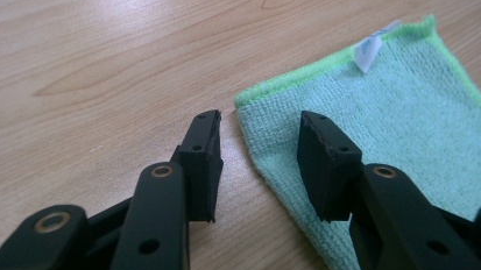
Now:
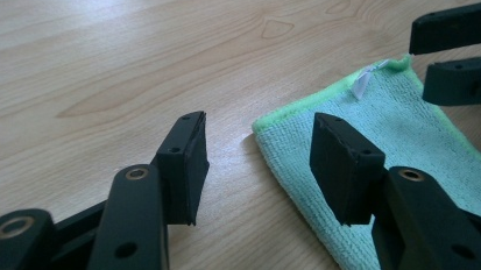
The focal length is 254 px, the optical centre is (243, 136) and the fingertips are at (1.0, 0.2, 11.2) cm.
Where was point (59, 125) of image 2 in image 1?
[35, 103]
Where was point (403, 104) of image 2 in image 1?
[423, 77]
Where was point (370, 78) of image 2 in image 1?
[382, 47]
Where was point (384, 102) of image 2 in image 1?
[398, 76]
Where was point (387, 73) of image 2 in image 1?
[403, 41]
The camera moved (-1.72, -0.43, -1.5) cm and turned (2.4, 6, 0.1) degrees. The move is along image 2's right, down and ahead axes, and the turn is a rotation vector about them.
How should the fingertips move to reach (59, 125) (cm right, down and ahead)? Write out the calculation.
Match in image 1: (35, 103)
Lens distortion: small
With the camera's turn undone = (35, 103) rotated by (-2.4, -6, -0.1) degrees = (-13, 111)
Parallax in x = -13 - 59 = -72 px
Pixels from centre = -13 - 243 = -256 px
Depth = (focal length · move right - pixels from centre · move ahead) / parallax = (254 · (-1.72) - (-256) · (-1.5)) / (-72) = (-436.88 - 384) / (-72) = -820.88 / (-72) = 11.4 cm
Right of the camera = (x - centre x) · depth / focal length = (59 - 243) · 11.4 / 254 = -8.3 cm
Down from the camera = (y - centre y) · depth / focal length = (125 - 136) · 11.4 / 254 = -0.5 cm
From the fingertips = (right, down, depth) - fingertips = (-8.3, -0.5, 11.4) - (1.0, 0.2, 11.2) = (-9.3, -0.7, 0.2) cm
If I closed now, would that point be between the fingertips? no
